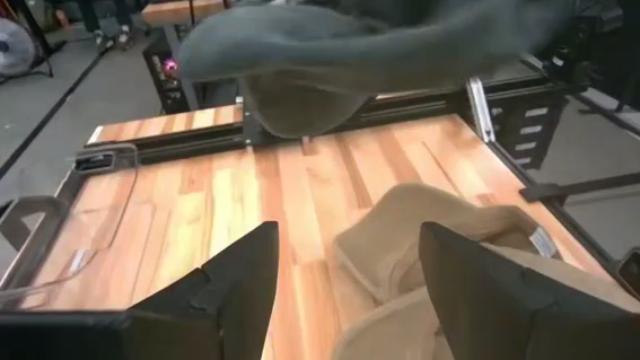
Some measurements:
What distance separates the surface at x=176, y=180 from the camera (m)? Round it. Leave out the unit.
0.64
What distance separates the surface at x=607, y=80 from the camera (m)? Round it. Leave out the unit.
2.16
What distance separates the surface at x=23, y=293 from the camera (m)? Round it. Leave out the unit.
0.48
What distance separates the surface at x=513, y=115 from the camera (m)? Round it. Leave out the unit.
0.74
